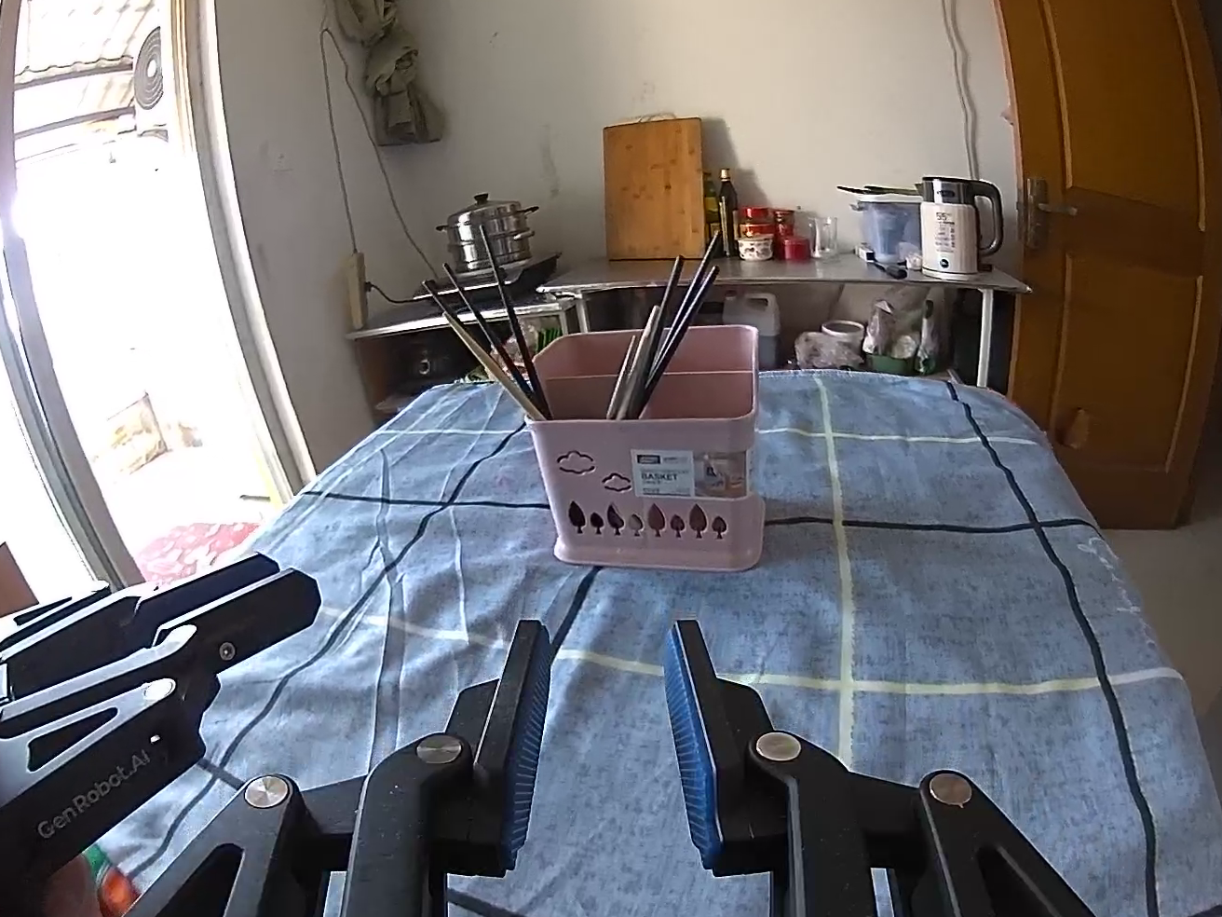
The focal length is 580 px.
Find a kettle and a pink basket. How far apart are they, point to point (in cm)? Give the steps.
Kettle: at (950, 199), depth: about 97.6 cm
Pink basket: at (655, 489), depth: about 36.4 cm
Gap across the image: about 98.4 cm
Depth gap = 97.6 - 36.4 = 61.2 cm
Total distance = sqrt(gap across the image^2 + depth gap^2) = sqrt(98.4^2 + 61.2^2) = 115.9 cm
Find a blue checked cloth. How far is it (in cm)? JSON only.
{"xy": [934, 608], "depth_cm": 29.9}
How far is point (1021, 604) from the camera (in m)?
0.282
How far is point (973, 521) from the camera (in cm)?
36.4
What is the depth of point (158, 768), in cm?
8.2
